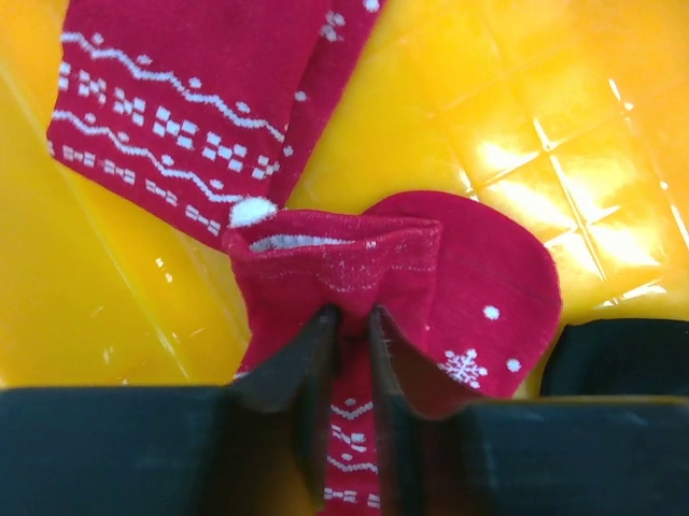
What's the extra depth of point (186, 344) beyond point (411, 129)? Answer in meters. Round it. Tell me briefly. Measured from the camera, point (186, 344) sits behind point (411, 129) by 0.03 m.
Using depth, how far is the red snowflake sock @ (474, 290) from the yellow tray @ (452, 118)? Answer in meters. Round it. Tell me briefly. From the red snowflake sock @ (474, 290) to the yellow tray @ (452, 118) it is 0.06 m.
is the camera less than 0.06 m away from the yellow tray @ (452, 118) No.
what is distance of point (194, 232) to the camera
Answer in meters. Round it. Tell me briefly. The range from the camera to point (194, 232) is 0.14 m.
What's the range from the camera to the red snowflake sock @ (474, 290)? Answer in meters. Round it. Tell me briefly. The red snowflake sock @ (474, 290) appears at a camera distance of 0.14 m.
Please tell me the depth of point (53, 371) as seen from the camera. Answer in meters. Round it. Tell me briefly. From the viewpoint of this photo, point (53, 371) is 0.13 m away.
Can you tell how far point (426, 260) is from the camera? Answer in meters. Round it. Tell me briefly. Along the camera's viewing axis, point (426, 260) is 0.14 m out.
